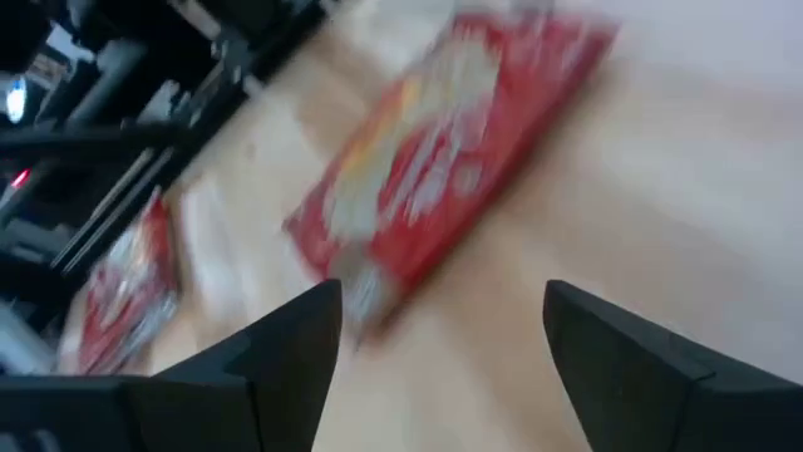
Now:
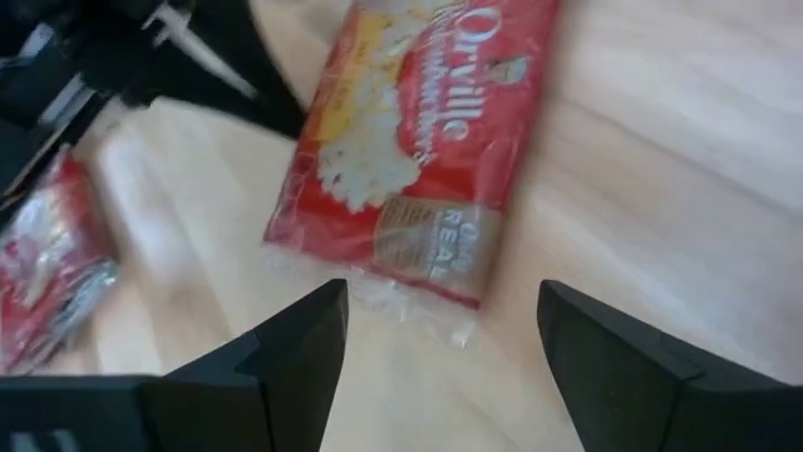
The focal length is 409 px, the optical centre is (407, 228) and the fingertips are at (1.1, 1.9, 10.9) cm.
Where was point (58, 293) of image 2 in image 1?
[129, 317]
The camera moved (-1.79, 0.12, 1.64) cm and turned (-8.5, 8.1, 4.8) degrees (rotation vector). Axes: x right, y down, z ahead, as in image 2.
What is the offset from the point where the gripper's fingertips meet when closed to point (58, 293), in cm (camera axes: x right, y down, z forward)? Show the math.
Match in image 1: (129, 317)
Lens distortion: small
Without the rotation = (129, 317) rotated by (8.5, -8.1, -4.8) degrees = (51, 289)
Disparity in x = 51 - 58 = -7 px, too small to triangulate
Depth by eye: about 24.3 cm
Right of the camera: about -21.1 cm
Down from the camera: about 3.9 cm
Offset = (right, down, depth) - fingertips = (-21.1, 3.9, 24.3) - (1.1, 1.9, 10.9) = (-22.2, 2.0, 13.4) cm
Would the fingertips close on that exact spot? no
